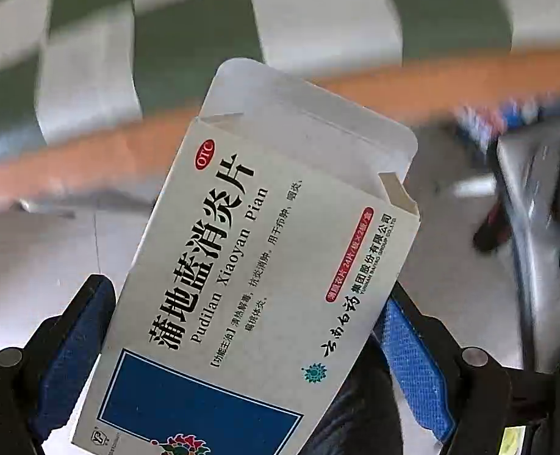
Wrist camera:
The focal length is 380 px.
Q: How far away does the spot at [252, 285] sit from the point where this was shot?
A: 3.9 in or so.
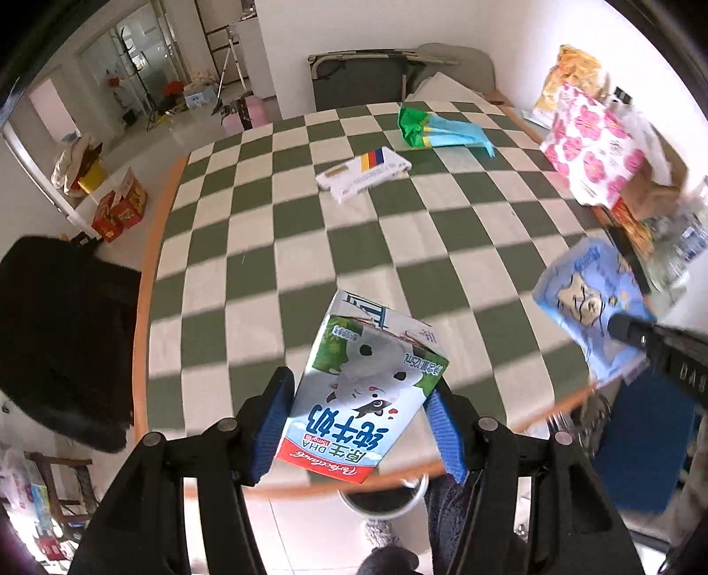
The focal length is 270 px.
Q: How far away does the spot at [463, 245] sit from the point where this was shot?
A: 12.8 in or so.
